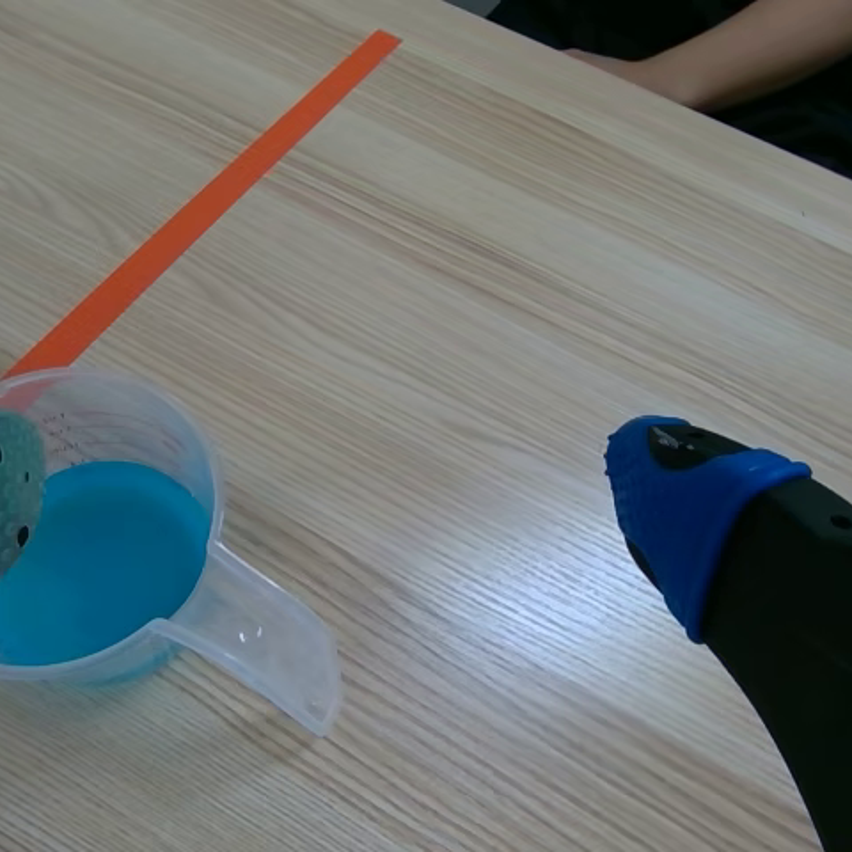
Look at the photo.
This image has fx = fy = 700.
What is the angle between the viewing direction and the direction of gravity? 31 degrees.
